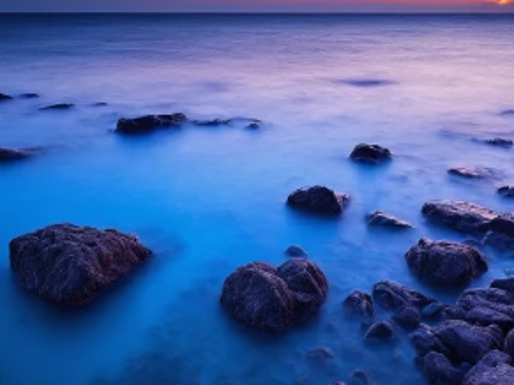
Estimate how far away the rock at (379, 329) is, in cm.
533.6
